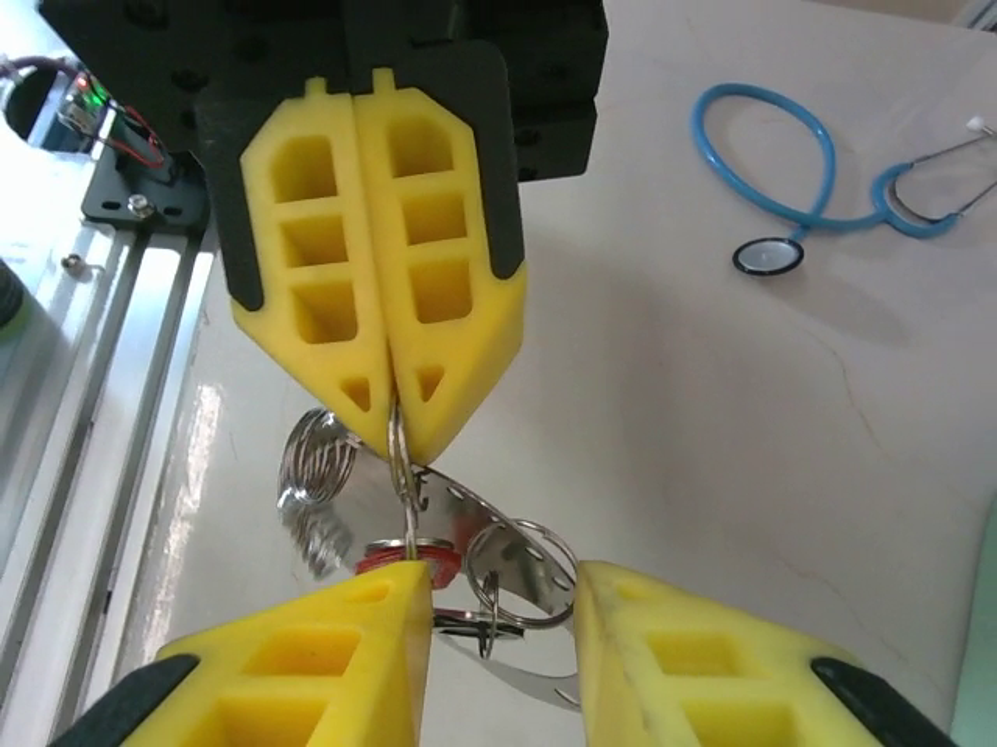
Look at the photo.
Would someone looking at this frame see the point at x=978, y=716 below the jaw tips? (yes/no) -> Yes.
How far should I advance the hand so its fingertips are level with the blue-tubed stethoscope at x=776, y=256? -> Roughly 34.3 cm.
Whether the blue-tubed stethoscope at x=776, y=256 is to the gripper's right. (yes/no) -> Yes
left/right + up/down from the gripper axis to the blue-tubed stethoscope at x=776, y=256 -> 18.8 cm right, 4.4 cm down.
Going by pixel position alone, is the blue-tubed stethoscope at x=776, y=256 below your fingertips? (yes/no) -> No.
